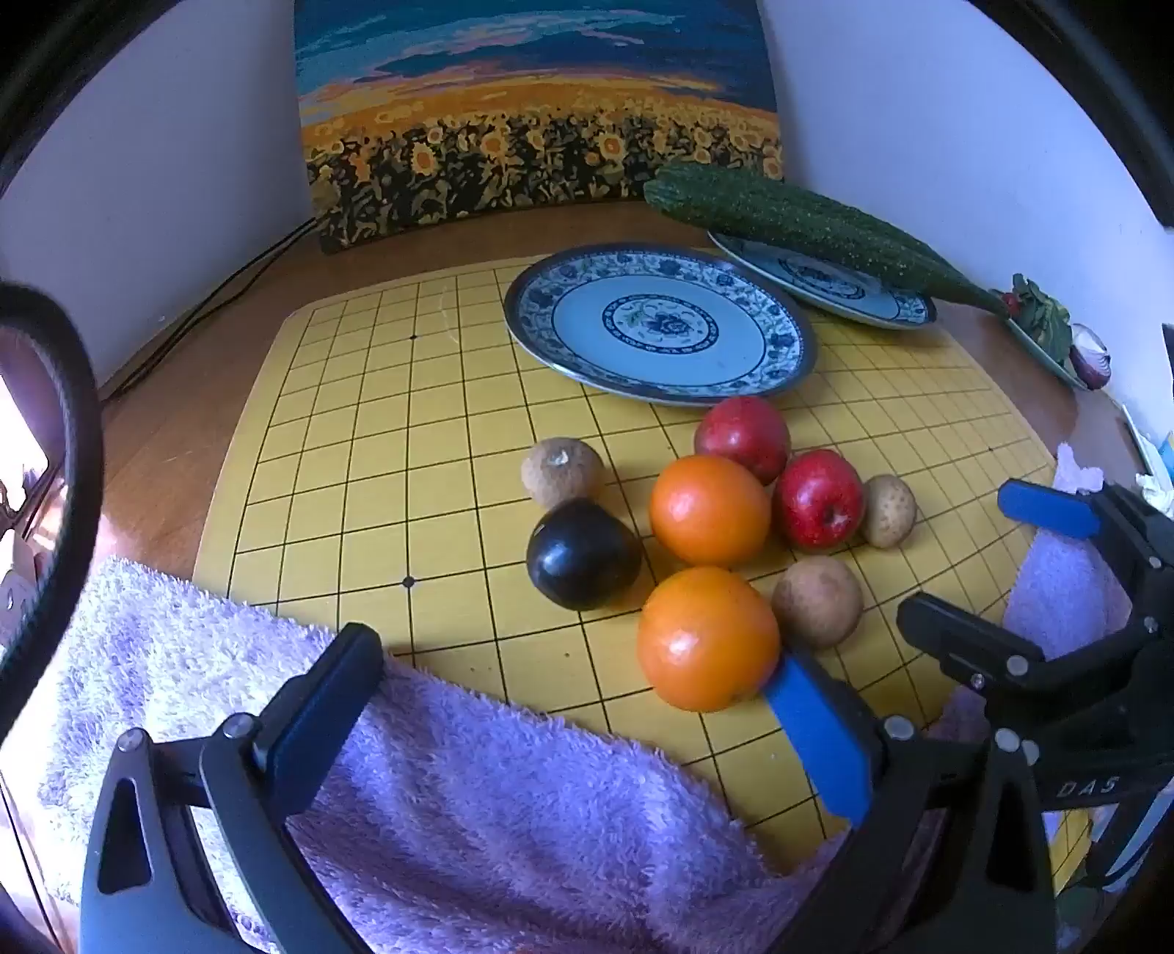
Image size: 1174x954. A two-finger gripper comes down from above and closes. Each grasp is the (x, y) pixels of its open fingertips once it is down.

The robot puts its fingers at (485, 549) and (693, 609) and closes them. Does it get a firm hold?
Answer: No

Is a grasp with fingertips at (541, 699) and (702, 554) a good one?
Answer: No

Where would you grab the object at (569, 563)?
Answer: [[525, 651], [621, 505]]

